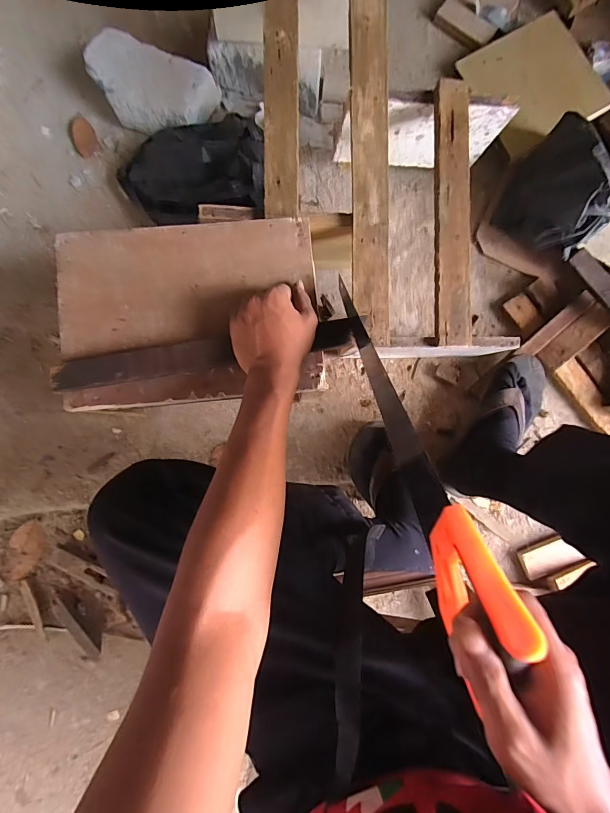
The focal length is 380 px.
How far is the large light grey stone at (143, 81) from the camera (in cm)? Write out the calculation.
Endpoints: (82, 49), (219, 108)
True size ≈ 26.3 cm
Size in pixels = √((219 - 82)² + (108 - 49)²) = 149 px
Depth = focal length × true size / size in pixels = 380 × 26.3 / 149 = 67.1 cm
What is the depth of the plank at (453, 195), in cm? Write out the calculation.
Endpoints: (450, 78), (453, 345)
True size ≈ 37.3 cm
Size in pixels = √((453 - 450)² + (345 - 78)²) = 267 px
Depth = focal length × true size / size in pixels = 380 × 37.3 / 267 = 53.1 cm
